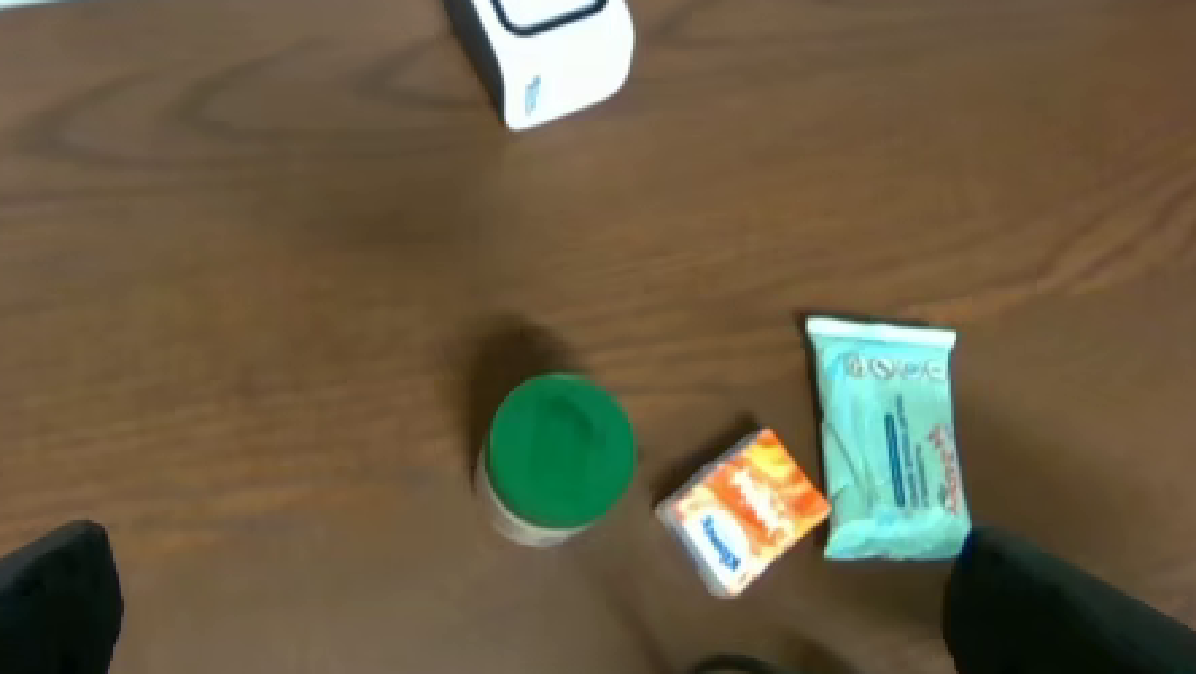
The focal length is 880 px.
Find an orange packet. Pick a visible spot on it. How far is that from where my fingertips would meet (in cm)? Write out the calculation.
Where the fingertips would meet: at (517, 572), depth ≈ 9.5 cm
Orange packet: at (750, 505), depth ≈ 44.0 cm
Ahead = object depth - fingertip depth = 44.0 - 9.5 = 34.5 cm
Right of the fingertips ≈ 11.4 cm
Down from the fingertips ≈ 8.9 cm
Total distance = sqrt(ahead^2 + right^2 + down^2) = sqrt(34.5^2 + 11.4^2 + 8.9^2) = 37.4 cm
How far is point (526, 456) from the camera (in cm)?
38.5
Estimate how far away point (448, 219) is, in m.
0.520
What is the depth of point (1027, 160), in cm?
59.4
